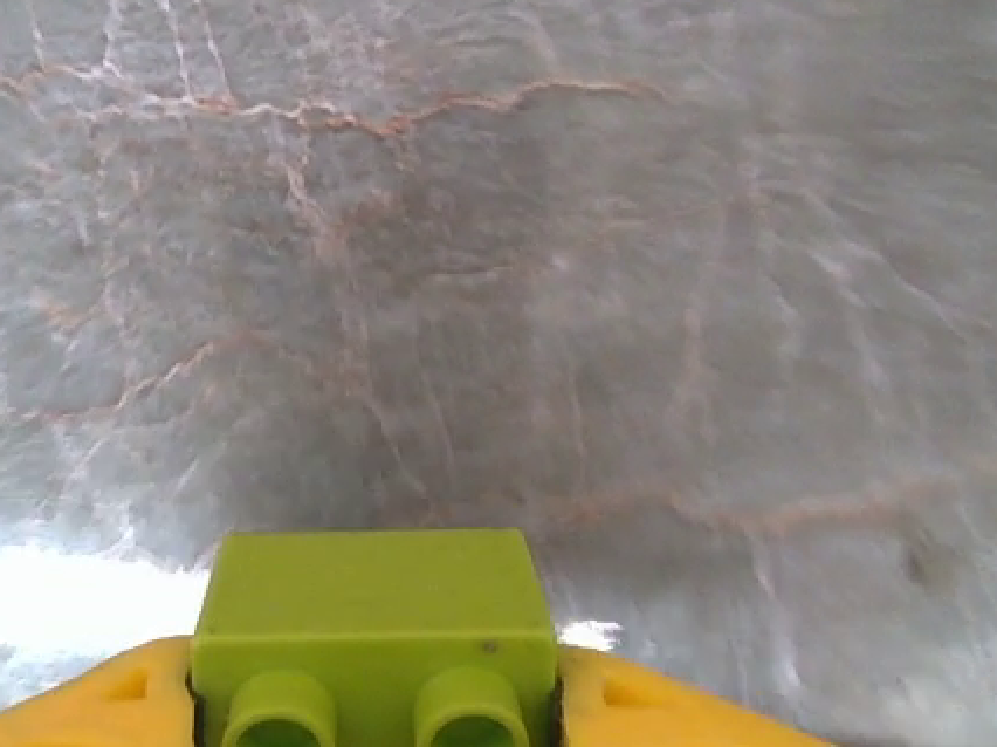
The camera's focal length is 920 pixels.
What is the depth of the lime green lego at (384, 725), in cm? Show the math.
Actual size ≈ 2.8 cm
Edge pixels: (202, 725), (551, 725)
Apparent size = 551 − 202 = 349 px
Distance from the camera = focal length × actual size ÷ apparent size = 920 × 2.8 ÷ 349 = 7.4 cm
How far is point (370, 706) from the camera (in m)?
0.08
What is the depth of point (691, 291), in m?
0.11
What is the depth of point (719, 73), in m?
0.11
